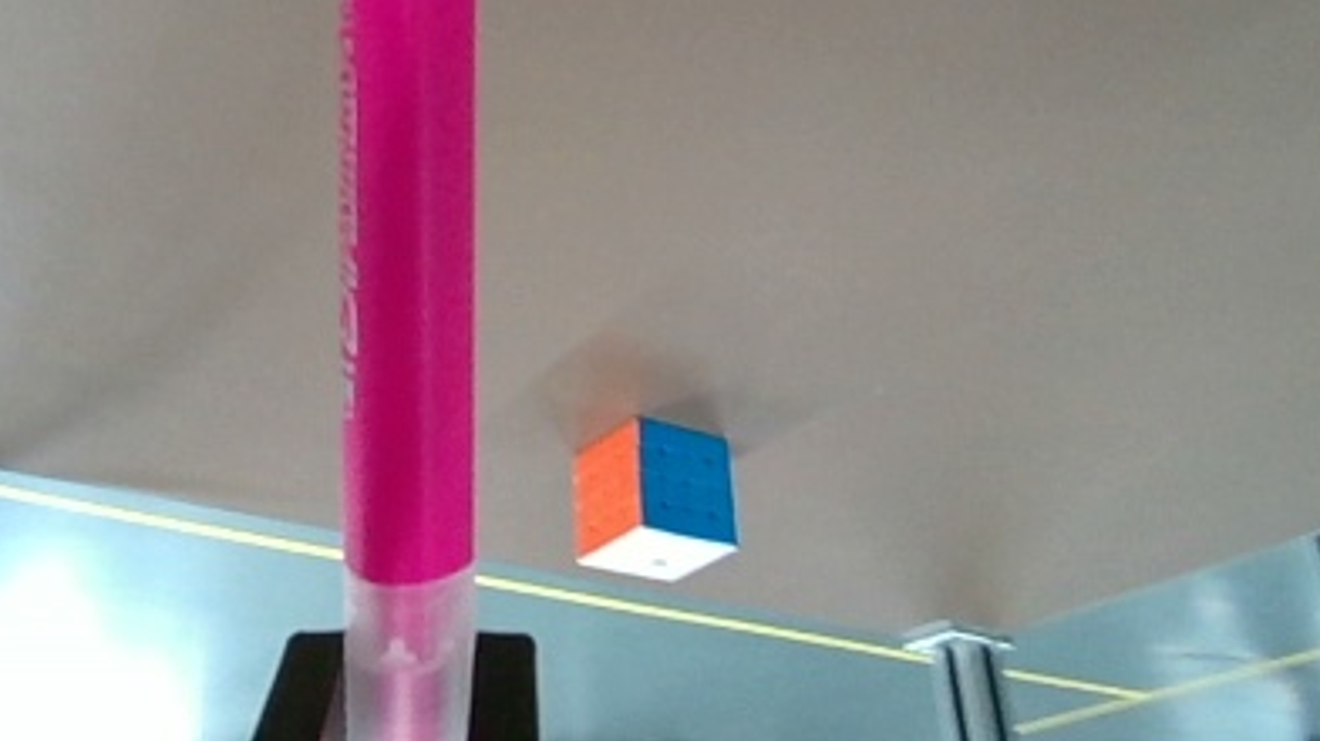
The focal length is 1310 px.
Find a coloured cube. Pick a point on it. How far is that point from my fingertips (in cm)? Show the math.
Where the fingertips would meet: pixel (406, 710), depth ≈ 16.4 cm
Coloured cube: pixel (658, 493), depth ≈ 65.5 cm
Forward = object depth - fingertip depth = 65.5 - 16.4 = 49.1 cm
Right of the fingertips ≈ 9.5 cm
Down from the fingertips ≈ 7.7 cm
Straight-line distance = √(forward² + right² + down²) = √(49.1² + 9.5² + 7.7²) = 50.6 cm
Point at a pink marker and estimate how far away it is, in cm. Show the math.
Location: (409, 170)
Edge pixels: (351, 286), (473, 286)
Apparent size = 473 - 351 = 122 px
Physical size ≈ 1.2 cm
Distance from the camera = focal length × physical size / apparent size = 1310 × 1.2 / 122 = 12.9 cm
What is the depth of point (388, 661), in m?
0.145
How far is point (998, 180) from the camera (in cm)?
48.9
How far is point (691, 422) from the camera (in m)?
0.672
